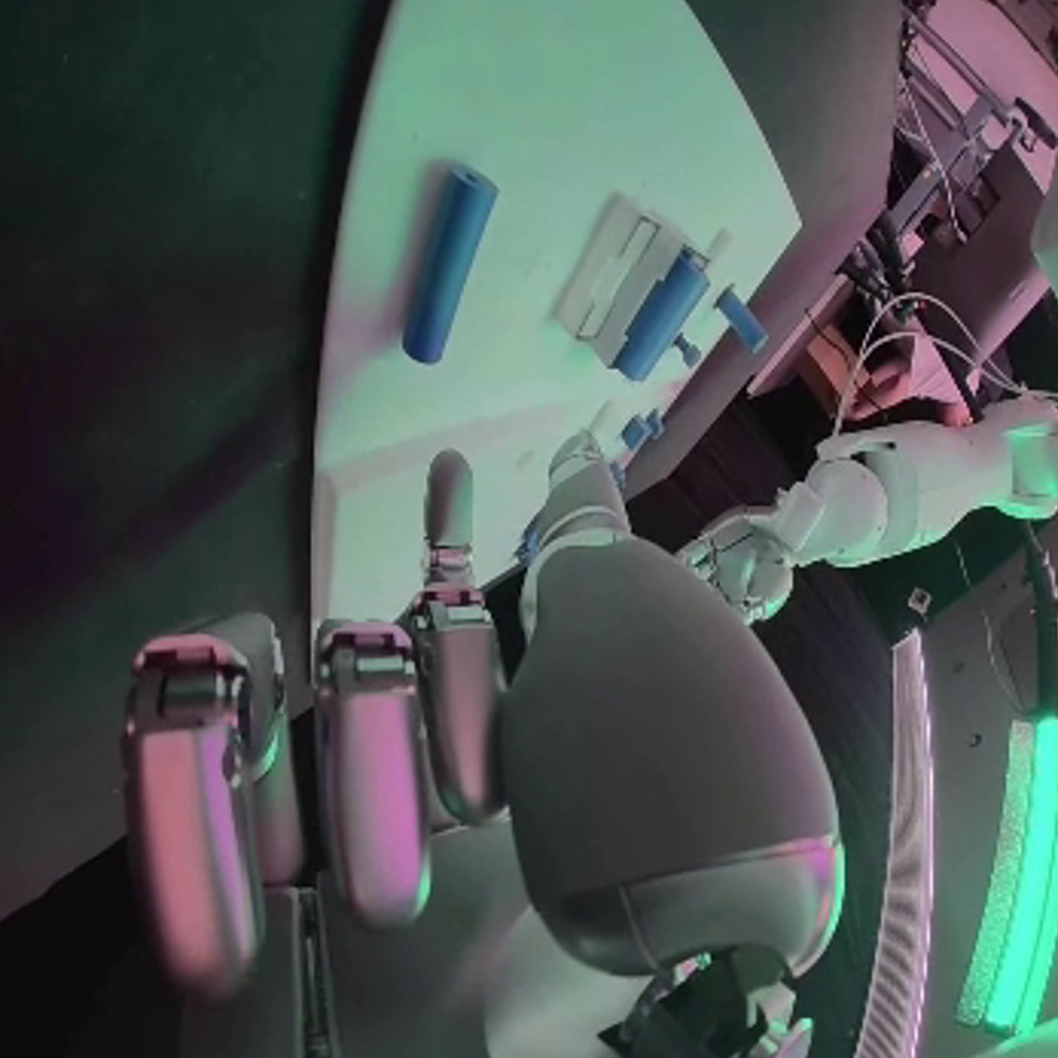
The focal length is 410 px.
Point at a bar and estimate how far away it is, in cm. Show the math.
Position in the image: (449, 260)
Opposite edges: (415, 357), (477, 172)
Span in the image = √((477 − 415)² + (357 − 172)²) = 195 px
Physical span ≈ 4.8 cm
Depth = focal length × physical span ÷ span in the image = 410 × 4.8 ÷ 195 = 10.1 cm
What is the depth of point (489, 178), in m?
0.101
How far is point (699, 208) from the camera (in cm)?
17.2
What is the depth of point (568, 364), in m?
0.215
